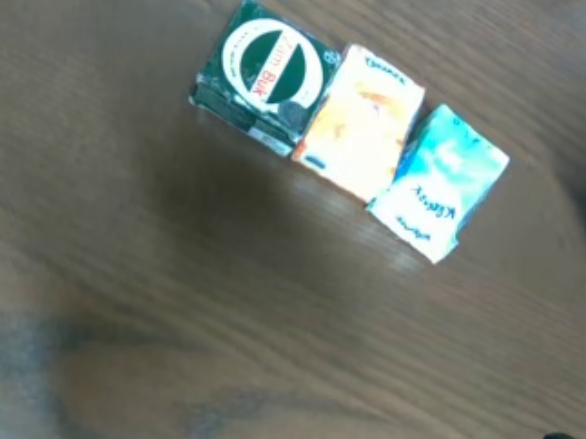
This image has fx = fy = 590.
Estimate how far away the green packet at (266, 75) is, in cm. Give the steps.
Physical size ≈ 6.4 cm
Endpoints: (238, 126), (296, 25)
Apparent size = sqrt((296 - 238)^2 + (126 - 25)^2) = 116 px
Depth = focal length * physical size / apparent size = 590 * 6.4 / 116 = 32.6 cm
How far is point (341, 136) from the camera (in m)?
0.31
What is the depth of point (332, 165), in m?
0.31
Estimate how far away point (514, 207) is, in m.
0.37
